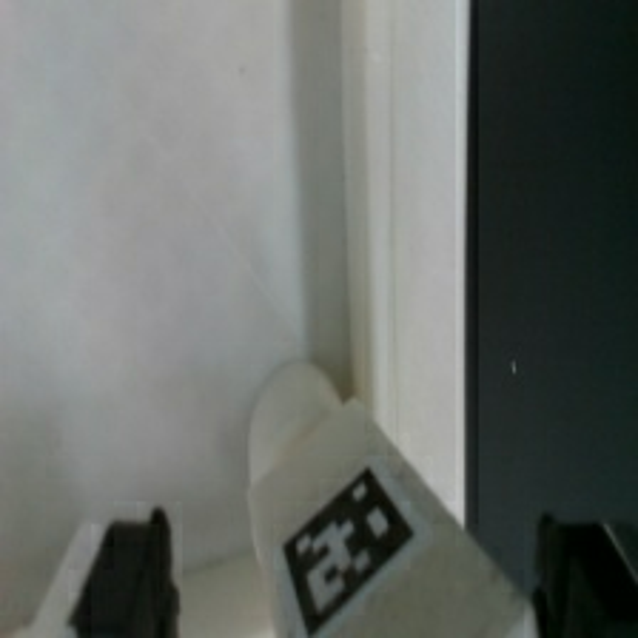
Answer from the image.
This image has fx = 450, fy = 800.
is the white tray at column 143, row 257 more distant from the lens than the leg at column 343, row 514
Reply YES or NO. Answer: YES
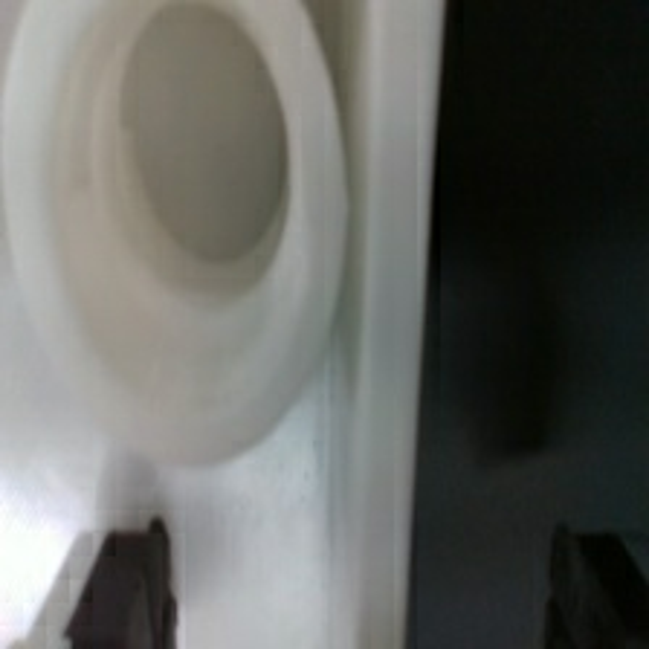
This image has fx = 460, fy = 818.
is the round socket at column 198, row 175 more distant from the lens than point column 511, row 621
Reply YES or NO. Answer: NO
